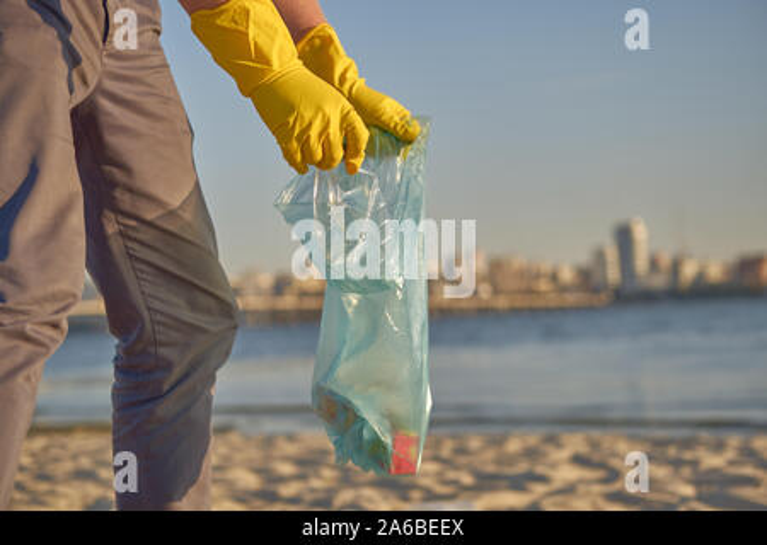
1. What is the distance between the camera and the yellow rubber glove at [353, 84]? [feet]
5.8 ft
